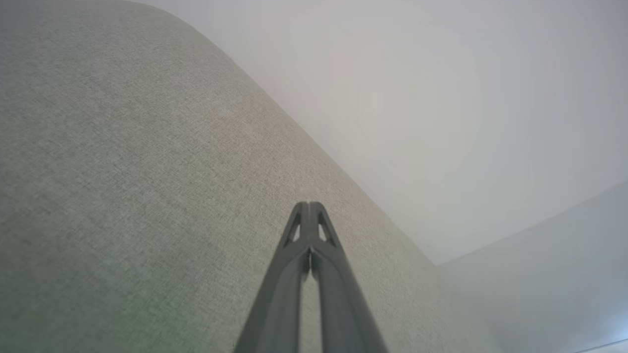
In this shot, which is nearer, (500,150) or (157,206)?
(157,206)

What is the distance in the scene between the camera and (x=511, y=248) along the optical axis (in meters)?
0.764

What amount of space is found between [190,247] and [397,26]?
554 millimetres

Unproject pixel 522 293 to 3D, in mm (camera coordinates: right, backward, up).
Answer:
(751, -863, -421)

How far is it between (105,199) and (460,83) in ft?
2.099

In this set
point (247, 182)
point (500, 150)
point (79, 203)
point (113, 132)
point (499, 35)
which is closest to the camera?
point (79, 203)

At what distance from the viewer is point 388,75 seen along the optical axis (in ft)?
1.806

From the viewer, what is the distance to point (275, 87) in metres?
0.606

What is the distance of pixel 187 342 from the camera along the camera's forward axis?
144 millimetres

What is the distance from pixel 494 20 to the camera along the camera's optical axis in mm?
453

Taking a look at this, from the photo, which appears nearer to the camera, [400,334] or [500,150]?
[400,334]

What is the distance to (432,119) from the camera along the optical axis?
58.8 centimetres

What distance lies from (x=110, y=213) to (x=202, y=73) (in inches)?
9.13

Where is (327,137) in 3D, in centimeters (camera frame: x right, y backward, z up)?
(3.8, -65.3, 10.6)

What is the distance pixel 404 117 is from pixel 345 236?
41.0 centimetres

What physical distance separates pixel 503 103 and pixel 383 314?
547mm

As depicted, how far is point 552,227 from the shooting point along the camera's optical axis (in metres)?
0.700

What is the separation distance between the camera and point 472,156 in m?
0.621

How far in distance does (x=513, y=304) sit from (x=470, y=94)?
0.849 meters

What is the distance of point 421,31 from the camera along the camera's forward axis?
494 millimetres

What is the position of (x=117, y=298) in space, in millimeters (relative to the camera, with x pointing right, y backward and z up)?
(-108, -132, -67)

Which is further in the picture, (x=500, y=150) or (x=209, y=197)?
(x=500, y=150)

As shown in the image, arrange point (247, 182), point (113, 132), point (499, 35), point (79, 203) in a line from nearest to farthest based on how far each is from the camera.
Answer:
point (79, 203), point (113, 132), point (247, 182), point (499, 35)
